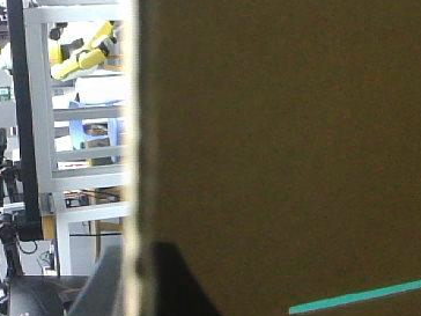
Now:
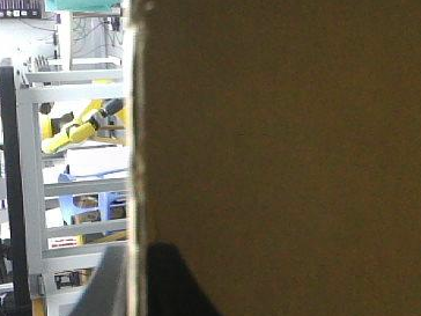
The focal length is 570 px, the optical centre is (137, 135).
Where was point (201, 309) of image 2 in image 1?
on the gripper
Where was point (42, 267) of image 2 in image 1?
[52, 187]
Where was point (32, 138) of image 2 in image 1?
[41, 62]
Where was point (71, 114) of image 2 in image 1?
[80, 40]
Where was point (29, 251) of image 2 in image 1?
[39, 172]
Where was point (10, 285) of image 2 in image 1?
[21, 204]
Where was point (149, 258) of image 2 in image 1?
on the gripper
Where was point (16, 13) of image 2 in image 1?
out of view
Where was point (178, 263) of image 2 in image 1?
on the gripper
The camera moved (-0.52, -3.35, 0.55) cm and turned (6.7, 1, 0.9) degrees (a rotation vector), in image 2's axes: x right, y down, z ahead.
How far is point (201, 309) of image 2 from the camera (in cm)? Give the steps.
Same point in image 1: it moves with the camera, so can't triangulate
Depth by eye ≈ 8.9 cm
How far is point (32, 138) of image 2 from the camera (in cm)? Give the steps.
Same point in image 1: (41, 62)
Lens distortion: small
Corrected for the turn = (41, 62) rotated by (-6.7, -1, -0.9) degrees = (31, 131)
Shift in y = 131 - 138 = -7 px, too small to triangulate
Depth by eye ≈ 195.0 cm
